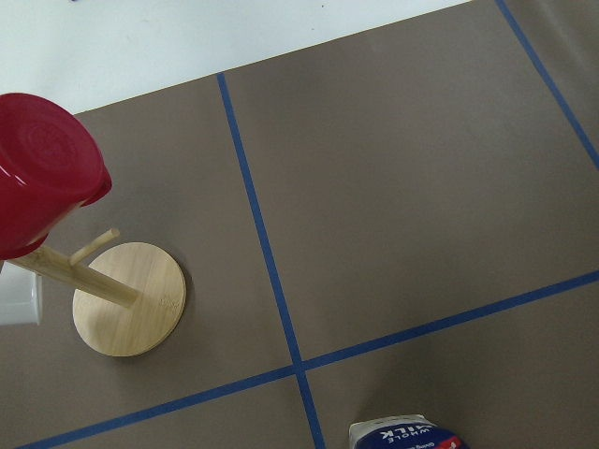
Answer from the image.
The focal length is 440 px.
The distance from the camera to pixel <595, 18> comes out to 56.4 cm.
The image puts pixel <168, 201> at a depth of 52.9 cm.
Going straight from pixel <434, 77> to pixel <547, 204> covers 20.9 cm.
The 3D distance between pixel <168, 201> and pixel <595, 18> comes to 59.8 cm.
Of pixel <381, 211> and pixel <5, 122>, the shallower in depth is pixel <5, 122>.
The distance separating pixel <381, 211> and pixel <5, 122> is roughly 37.4 cm.
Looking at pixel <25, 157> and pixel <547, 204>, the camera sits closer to pixel <25, 157>.
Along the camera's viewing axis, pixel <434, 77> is 55.7 cm out.
